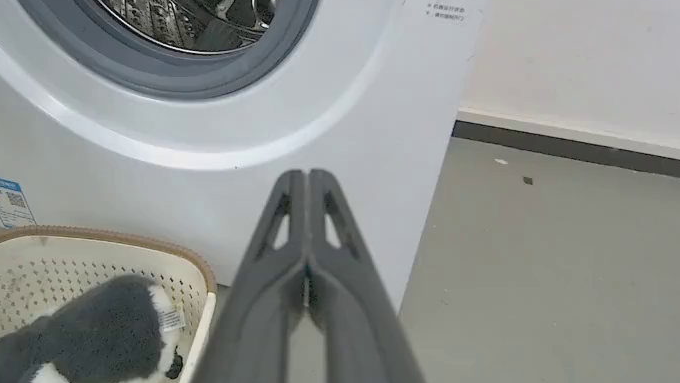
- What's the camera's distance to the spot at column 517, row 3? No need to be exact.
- about 34 inches
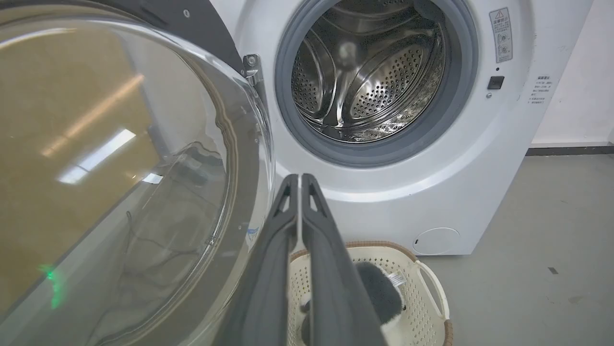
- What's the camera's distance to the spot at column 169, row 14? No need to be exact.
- about 9 inches
